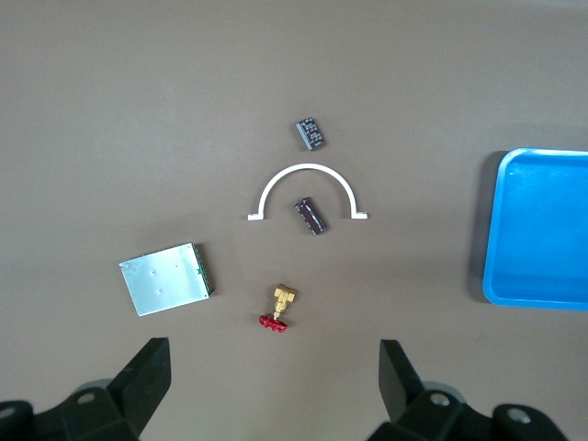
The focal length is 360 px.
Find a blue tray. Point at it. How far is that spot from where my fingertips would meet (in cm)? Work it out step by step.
Where the fingertips would meet: pixel (274, 359), depth ≈ 16.4 cm
Blue tray: pixel (537, 243), depth ≈ 61.4 cm
Ahead = object depth − fingertip depth = 61.4 − 16.4 = 45.0 cm
Right of the fingertips ≈ 42.9 cm
Down from the fingertips ≈ -3.0 cm
Distance = √(ahead² + right² + down²) = √(45.0² + 42.9² + (-3.0)²) = 62.2 cm
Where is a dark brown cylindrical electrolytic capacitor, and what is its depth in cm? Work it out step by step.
Location: (305, 207)
Edge pixels: (301, 200), (321, 232)
Apparent span = √((321 − 301)² + (232 − 200)²) = 38 px
Physical span ≈ 6.2 cm
Distance from the camera = focal length × physical span ÷ apparent span = 360 × 6.2 ÷ 38 = 58.7 cm
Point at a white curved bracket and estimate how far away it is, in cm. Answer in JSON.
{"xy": [356, 215], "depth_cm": 59.0}
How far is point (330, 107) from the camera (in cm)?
58.8
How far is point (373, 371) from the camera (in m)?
0.66
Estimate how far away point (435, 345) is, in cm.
64.5
